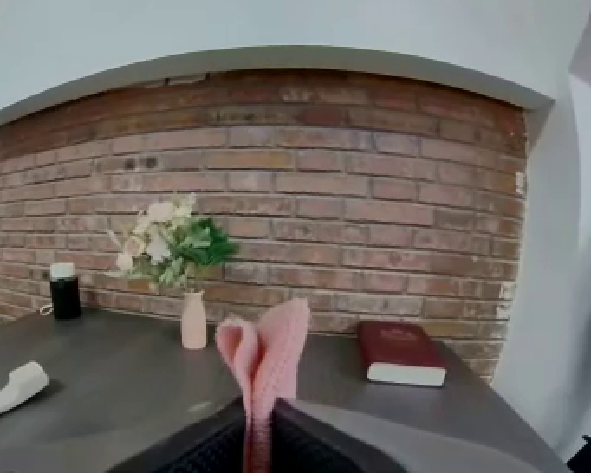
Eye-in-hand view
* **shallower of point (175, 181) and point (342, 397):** point (342, 397)
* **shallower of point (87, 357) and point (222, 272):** point (87, 357)
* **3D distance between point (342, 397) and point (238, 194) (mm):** 513
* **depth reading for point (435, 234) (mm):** 652
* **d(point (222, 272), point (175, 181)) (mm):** 279
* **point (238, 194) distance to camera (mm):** 654
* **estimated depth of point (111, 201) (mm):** 656
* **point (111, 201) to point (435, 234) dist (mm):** 903
